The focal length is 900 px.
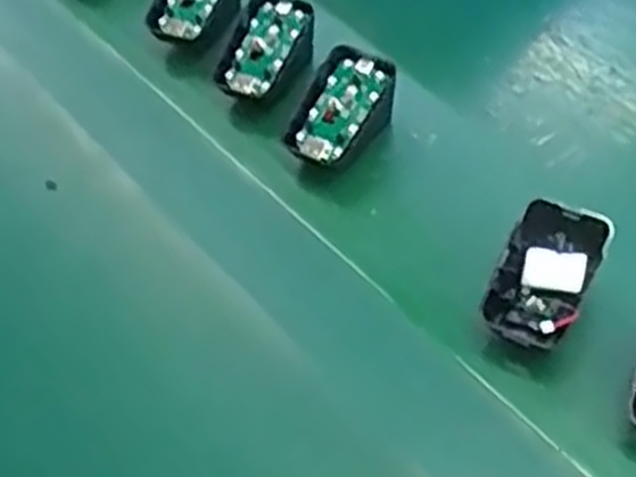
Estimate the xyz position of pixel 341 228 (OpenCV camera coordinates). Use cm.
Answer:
(1.4, -0.5, 49.4)

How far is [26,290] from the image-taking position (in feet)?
1.631

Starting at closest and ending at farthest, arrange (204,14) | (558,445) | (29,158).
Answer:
(558,445) → (29,158) → (204,14)

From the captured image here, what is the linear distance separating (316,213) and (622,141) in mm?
179

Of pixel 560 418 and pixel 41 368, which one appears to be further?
pixel 41 368

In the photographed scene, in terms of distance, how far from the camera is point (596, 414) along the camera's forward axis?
1.312 ft

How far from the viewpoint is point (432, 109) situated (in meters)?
0.535

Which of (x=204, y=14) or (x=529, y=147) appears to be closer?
(x=529, y=147)

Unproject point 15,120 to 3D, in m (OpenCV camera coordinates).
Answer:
(-0.175, -0.068, 0.544)

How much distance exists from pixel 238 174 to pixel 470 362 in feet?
0.620

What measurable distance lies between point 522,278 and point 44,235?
0.262 m

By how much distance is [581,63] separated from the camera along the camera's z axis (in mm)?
558

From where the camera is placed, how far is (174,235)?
0.510 metres

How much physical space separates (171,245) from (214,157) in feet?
0.227

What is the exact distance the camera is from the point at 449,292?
0.456m

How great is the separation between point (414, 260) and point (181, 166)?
0.156m

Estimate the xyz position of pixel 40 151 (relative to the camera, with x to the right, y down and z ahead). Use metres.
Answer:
(-0.157, -0.048, 0.529)

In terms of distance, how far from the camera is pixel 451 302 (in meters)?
0.452

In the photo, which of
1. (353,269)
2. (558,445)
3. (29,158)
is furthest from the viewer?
(29,158)

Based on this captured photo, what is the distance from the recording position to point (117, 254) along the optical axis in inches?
19.96

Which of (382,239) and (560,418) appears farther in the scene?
(382,239)

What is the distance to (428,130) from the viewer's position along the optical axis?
52.4 centimetres

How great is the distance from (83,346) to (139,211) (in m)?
0.083
